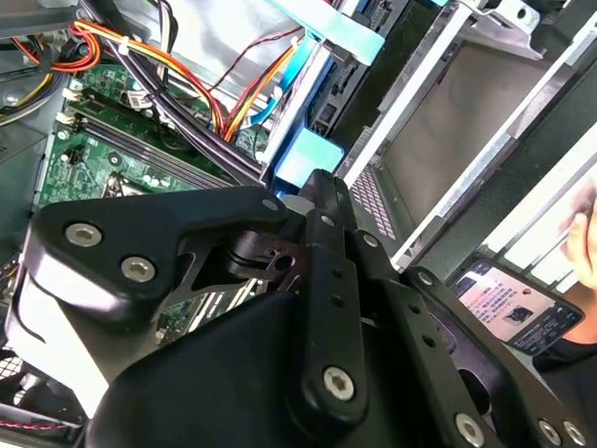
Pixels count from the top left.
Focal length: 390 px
Q: Going by depth from the camera, is the point at (188, 34) the nearer one relative to the point at (443, 20)? (yes/no)
A: No.
Q: How far is the point at (486, 372) from the motherboard seen at (103, 163) (cm)? Leave out the unit.
A: 32.5
Q: Looking at this photo, what's the depth of the motherboard seen at (103, 163) (cm)? Leave out the unit.
A: 32.6
